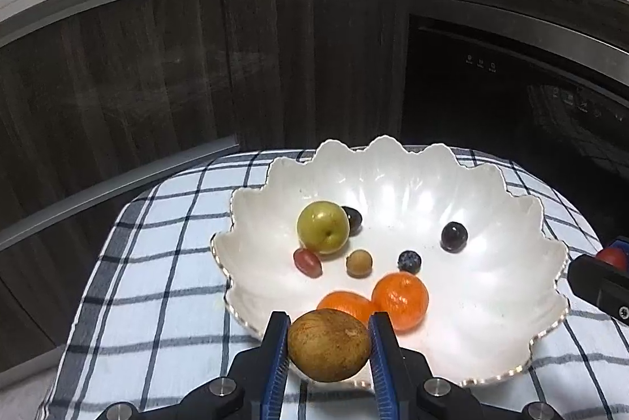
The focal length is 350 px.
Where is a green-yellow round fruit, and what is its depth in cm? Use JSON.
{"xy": [321, 225], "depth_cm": 30.3}
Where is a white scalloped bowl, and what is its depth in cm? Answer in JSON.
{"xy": [495, 297], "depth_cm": 27.7}
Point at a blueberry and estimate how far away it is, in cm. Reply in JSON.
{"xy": [410, 261], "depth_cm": 30.3}
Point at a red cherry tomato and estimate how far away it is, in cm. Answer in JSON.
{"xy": [611, 255], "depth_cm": 11.9}
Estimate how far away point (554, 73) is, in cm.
44.4
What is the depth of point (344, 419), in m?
0.216
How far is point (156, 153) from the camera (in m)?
0.576
